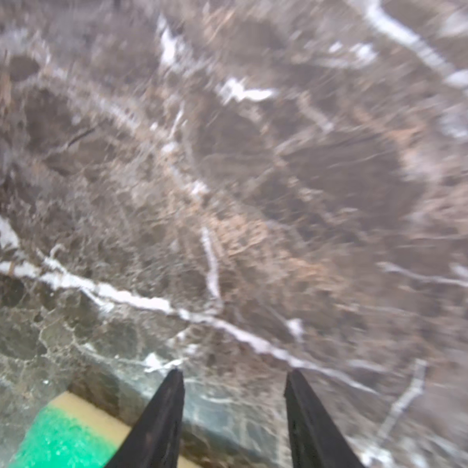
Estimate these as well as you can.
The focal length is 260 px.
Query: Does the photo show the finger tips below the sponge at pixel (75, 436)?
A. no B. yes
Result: A.
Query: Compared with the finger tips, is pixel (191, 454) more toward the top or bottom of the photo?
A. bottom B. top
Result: A.
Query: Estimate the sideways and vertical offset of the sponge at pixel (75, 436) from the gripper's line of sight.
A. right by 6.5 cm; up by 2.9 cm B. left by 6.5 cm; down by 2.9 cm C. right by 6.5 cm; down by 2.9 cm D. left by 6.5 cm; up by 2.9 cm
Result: B.
